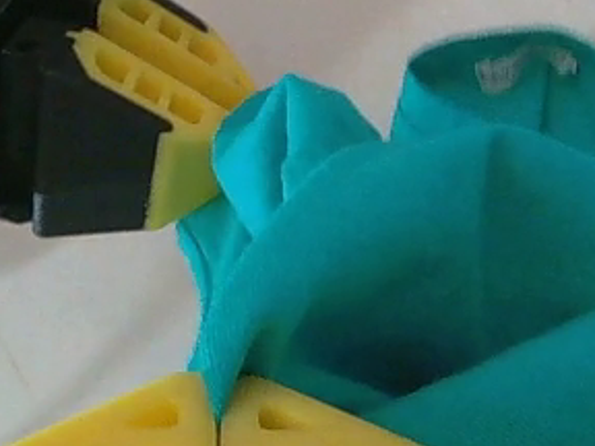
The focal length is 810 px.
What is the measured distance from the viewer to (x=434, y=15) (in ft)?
1.14

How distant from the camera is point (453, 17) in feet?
1.13

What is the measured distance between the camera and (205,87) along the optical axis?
9.31 inches

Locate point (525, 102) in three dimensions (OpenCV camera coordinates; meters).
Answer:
(0.081, -0.044, 0.297)

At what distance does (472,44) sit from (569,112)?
0.04m

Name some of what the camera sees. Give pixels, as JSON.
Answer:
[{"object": "t-shirt", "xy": [589, 312]}]

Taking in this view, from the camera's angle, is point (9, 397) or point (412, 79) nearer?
point (412, 79)

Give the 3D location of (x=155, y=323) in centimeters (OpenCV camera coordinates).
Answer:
(-6.2, 4.3, 35.9)

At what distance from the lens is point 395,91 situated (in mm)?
343

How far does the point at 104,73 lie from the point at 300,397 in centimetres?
15.0

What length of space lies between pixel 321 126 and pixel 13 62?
95mm

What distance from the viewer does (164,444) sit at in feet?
0.25

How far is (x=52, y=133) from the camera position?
0.685ft

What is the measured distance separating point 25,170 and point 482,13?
0.20 meters

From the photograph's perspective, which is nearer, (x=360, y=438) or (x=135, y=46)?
(x=360, y=438)

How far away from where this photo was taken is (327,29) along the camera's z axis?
37.5 centimetres

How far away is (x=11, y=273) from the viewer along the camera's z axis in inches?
16.50

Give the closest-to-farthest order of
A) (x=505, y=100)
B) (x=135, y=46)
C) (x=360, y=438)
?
(x=360, y=438) → (x=135, y=46) → (x=505, y=100)
